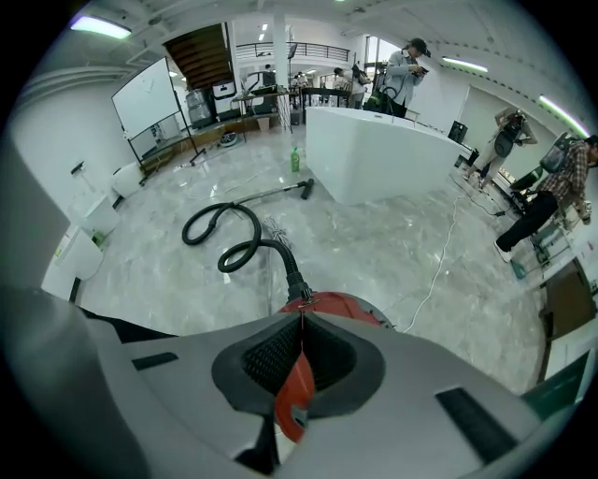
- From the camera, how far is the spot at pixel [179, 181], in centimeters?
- Approximately 140.1 cm.
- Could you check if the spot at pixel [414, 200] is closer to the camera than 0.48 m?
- No
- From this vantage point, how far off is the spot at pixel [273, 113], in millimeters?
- The camera is 2650 mm from the spot at pixel [273, 113].
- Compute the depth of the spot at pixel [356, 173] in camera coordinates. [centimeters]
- 80.4 cm, roughly.
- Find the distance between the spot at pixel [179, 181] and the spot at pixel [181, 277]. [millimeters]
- Approximately 1463 mm.
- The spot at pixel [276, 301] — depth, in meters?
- Roughly 0.648 m from the viewpoint.
